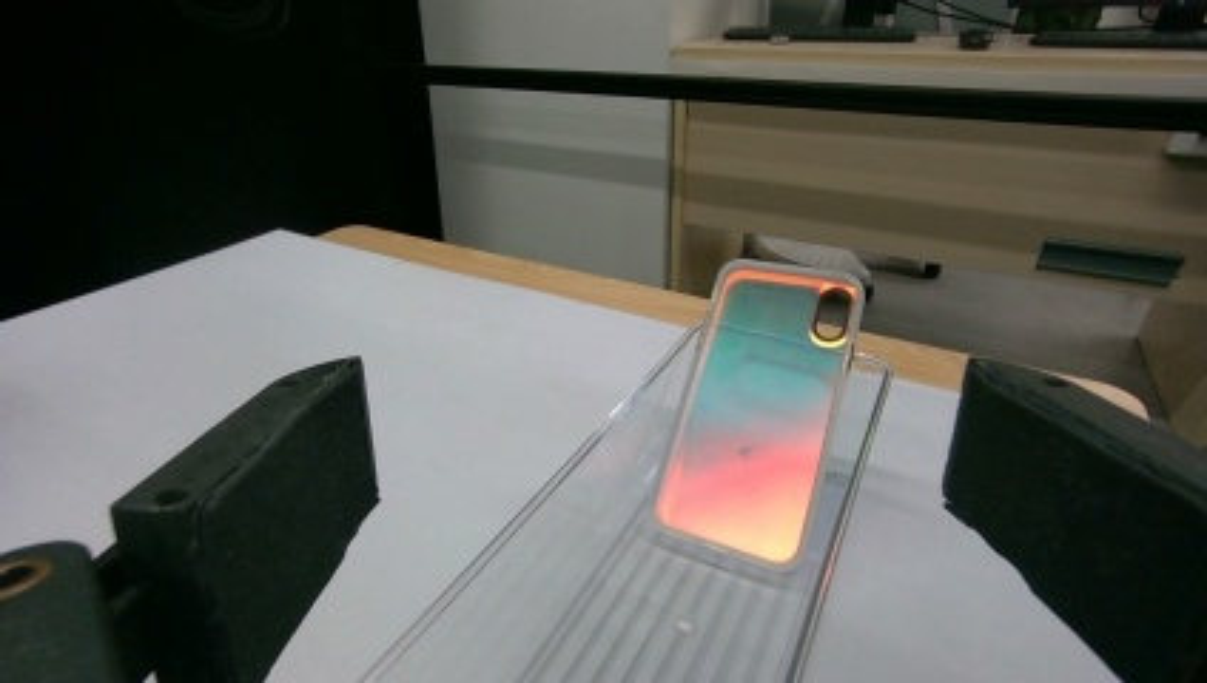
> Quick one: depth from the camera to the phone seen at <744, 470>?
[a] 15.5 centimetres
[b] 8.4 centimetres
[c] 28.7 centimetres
[c] 28.7 centimetres
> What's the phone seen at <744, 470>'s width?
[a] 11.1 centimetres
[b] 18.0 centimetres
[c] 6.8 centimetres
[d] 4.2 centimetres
[c] 6.8 centimetres
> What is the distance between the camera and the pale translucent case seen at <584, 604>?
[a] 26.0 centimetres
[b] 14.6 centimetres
[a] 26.0 centimetres
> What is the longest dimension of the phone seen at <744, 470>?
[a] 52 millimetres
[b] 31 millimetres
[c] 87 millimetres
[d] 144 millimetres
[d] 144 millimetres
